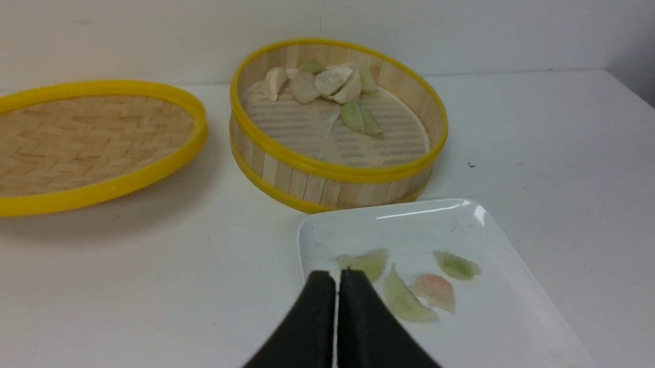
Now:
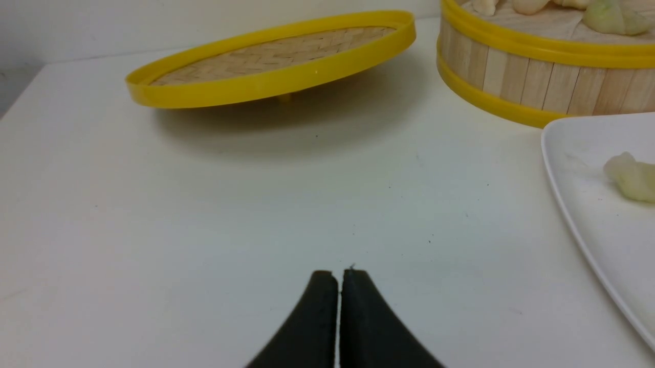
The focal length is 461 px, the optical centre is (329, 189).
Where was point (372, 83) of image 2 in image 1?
hidden
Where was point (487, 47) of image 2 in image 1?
[263, 151]
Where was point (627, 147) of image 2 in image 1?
[354, 233]
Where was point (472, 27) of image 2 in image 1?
[253, 133]
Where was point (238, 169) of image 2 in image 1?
[37, 254]
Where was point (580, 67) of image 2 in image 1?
[325, 178]
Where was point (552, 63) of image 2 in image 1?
[308, 173]
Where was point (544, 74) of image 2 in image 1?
[303, 179]
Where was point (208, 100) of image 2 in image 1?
[7, 211]
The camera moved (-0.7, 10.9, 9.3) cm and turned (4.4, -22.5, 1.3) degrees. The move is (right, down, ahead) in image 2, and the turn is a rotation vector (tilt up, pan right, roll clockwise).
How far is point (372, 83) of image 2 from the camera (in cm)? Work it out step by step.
Match in image 1: hidden, so can't triangulate
Depth by eye ≈ 45.3 cm
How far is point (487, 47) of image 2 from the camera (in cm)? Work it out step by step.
Match in image 1: (263, 151)
Lens distortion: small
Corrected for the turn = (263, 151) rotated by (-4.4, 22.5, -1.3) degrees = (446, 186)
Parallax in y = 186 − 47 = 139 px
Pixels from centre = 186 − 189 = -3 px
Depth = (focal length × move down − pixels from centre × move ahead) ÷ parallax = (461 × 10.9 − (-3) × 9.3) ÷ 139 = (5024.9 − (-27.9)) ÷ 139 = 5052.8 ÷ 139 = 36.4 cm
